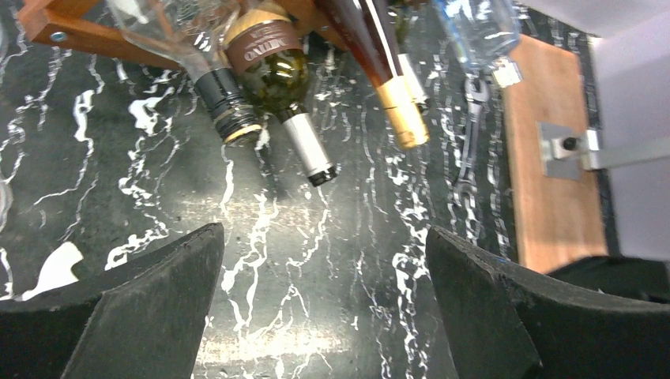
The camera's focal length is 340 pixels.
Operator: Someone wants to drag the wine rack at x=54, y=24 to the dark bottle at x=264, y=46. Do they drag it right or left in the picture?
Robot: right
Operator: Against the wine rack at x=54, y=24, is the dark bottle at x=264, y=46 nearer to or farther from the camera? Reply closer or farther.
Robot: farther
